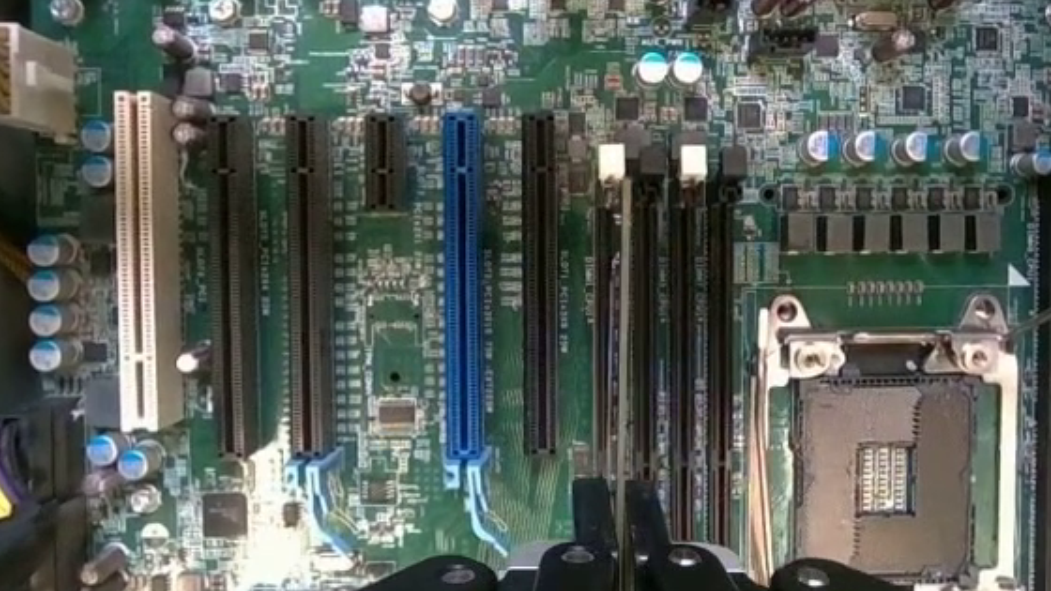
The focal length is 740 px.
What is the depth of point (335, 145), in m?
0.20
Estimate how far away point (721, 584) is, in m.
0.10
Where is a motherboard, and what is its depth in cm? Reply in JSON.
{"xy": [440, 242], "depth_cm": 20.2}
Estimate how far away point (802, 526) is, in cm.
20.4
